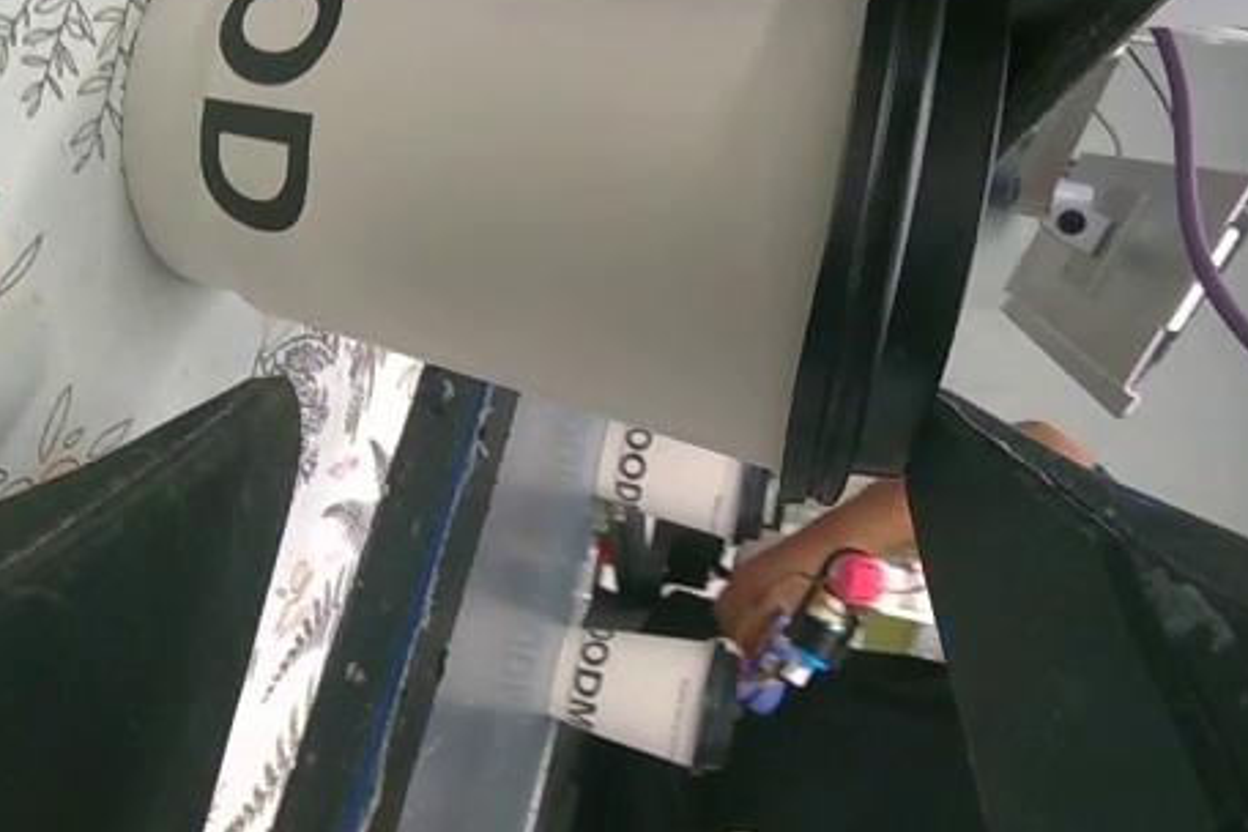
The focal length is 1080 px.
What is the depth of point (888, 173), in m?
0.12
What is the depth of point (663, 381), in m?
0.14
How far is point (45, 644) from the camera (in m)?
0.08
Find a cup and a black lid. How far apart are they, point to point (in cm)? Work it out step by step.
Cup: pixel (647, 691), depth ≈ 72.2 cm
Black lid: pixel (721, 710), depth ≈ 72.0 cm
Difference in the image plane ≈ 5.1 cm
Depth difference = 72.2 - 72.0 = 0.2 cm
Straight-line distance = √(difference in the image plane² + depth difference²) = √(5.1² + 0.2²) = 5.1 cm
